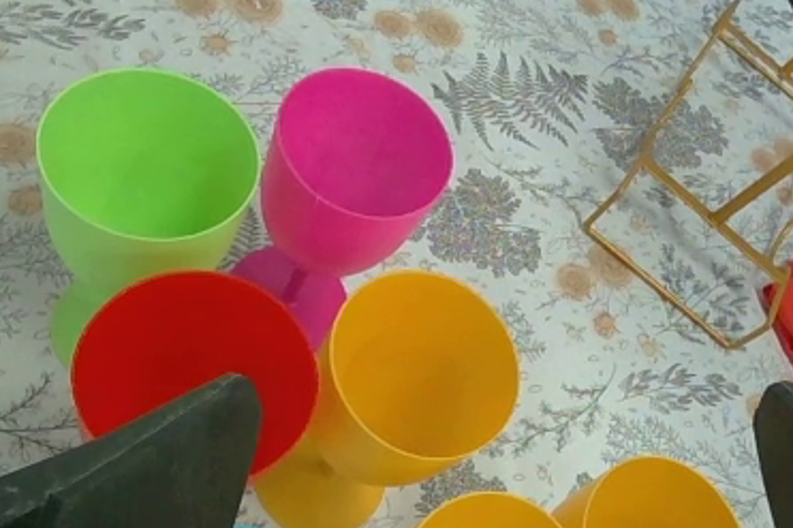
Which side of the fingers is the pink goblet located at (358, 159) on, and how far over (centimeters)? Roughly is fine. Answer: left: 8 centimeters
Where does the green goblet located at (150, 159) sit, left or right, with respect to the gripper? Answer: left
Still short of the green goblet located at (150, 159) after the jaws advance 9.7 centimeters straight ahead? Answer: yep
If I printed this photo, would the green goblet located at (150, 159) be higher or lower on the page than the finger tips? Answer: higher
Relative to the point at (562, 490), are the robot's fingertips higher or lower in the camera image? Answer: higher
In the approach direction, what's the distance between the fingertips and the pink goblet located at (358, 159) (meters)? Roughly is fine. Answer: 0.25 meters
